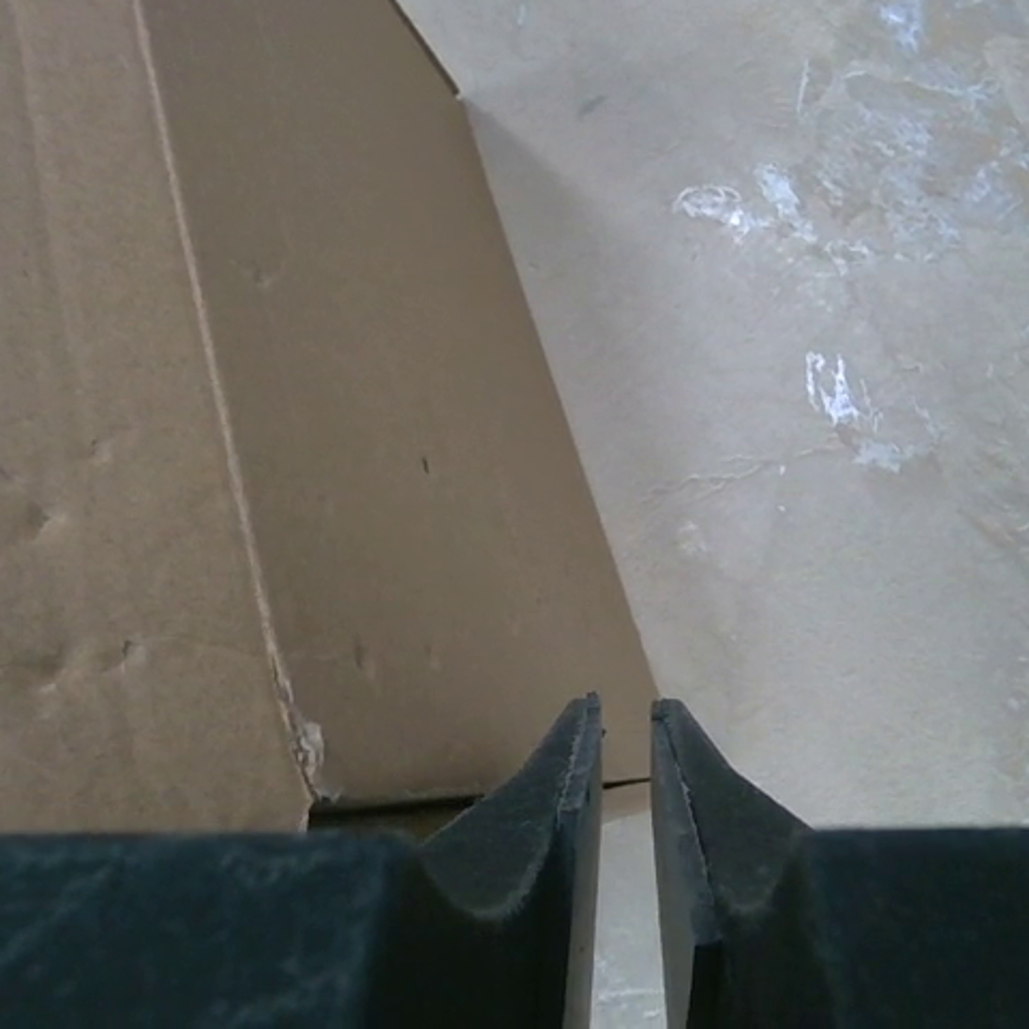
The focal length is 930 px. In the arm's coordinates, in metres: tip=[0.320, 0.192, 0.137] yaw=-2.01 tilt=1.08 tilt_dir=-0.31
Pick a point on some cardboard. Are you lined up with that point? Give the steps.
Cardboard: pixel (163, 569)
Where the gripper would land, going straight down: (740, 726)
Offset right in the picture ≈ -0.035 m
Offset up in the picture ≈ 0.009 m
Picture right, in the arm's axes = (cos(yaw), sin(yaw)) = (cos(-2.01), sin(-2.01)) = (-0.425, -0.905)
Picture up, in the arm's axes = (-sin(yaw), cos(yaw)) = (0.905, -0.425)
Move = offset right × picture right + offset up × picture up = -0.035 × (-0.425, -0.905) + 0.009 × (0.905, -0.425) = (0.023, 0.028) m
Goal = tip + move = (0.320, 0.192) + (0.023, 0.028) = (0.343, 0.220) m
Distance to move = √(0.023² + 0.028²) = 0.036 m
Lined up (within 0.02 m)? 0.036 ≥ 0.02, so no
